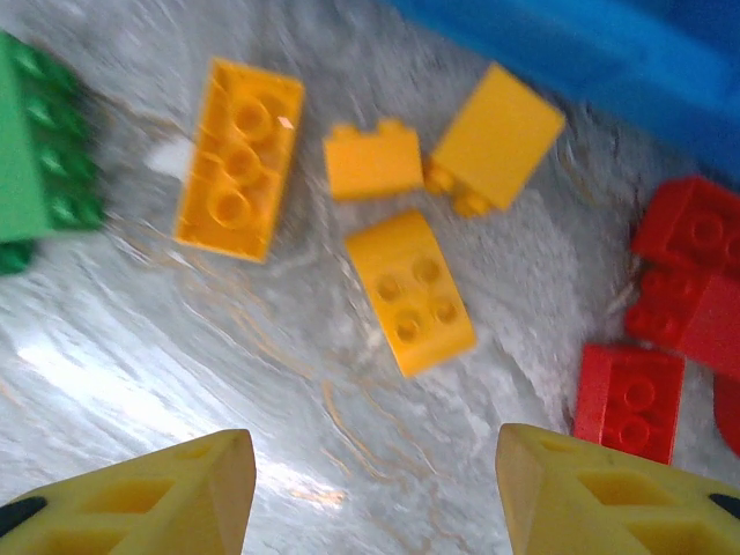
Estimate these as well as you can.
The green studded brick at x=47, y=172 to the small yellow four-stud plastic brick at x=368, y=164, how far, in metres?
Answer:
0.105 metres.
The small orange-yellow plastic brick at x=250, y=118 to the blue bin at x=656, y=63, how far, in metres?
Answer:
0.130 metres.
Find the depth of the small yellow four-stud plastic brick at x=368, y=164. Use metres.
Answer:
0.150 metres.
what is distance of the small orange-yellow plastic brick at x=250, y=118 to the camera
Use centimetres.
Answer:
15.9 centimetres.
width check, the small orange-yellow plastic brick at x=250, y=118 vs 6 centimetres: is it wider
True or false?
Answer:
False.
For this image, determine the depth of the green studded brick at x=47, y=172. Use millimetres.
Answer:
146 millimetres.
